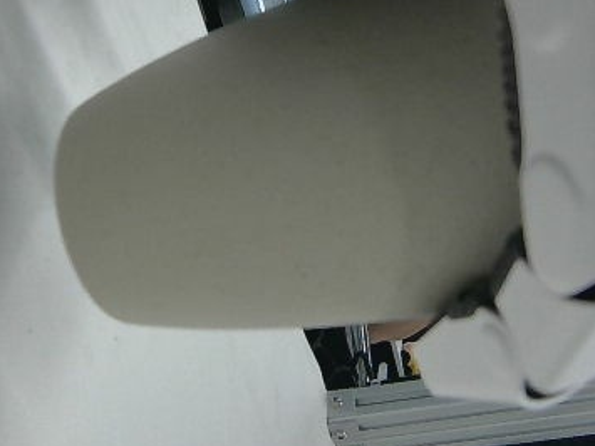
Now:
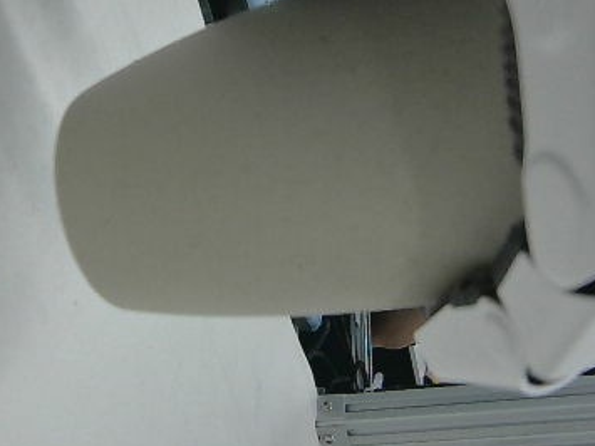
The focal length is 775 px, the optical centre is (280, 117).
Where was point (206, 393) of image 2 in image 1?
[234, 408]
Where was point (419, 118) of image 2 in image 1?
moved
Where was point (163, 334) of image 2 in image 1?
[192, 355]
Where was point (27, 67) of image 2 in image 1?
[52, 95]
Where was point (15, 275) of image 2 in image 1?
[59, 318]
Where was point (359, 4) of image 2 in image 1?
on the gripper
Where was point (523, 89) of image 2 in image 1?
on the gripper
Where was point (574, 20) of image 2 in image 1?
on the gripper
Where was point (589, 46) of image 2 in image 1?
on the gripper
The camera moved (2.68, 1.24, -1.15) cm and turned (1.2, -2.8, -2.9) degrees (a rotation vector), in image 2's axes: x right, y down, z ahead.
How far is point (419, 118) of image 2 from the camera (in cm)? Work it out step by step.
In image 1: it moved, so can't triangulate
Depth: about 11.0 cm
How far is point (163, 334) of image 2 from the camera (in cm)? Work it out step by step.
In image 1: (192, 355)
Lens distortion: small
Without the rotation = (192, 355) rotated by (-1.2, 2.8, 2.9) degrees = (217, 368)
Parallax in x = 217 - 163 = 54 px
Pixels from centre = 217 - 280 = -63 px
Depth = (focal length * move right - pixels from centre * move ahead) / parallax = (775 * 2.68 - (-63) * (-1.15)) / 54 = (2077 - 72.45) / 54 = 2004.55 / 54 = 37.1 cm
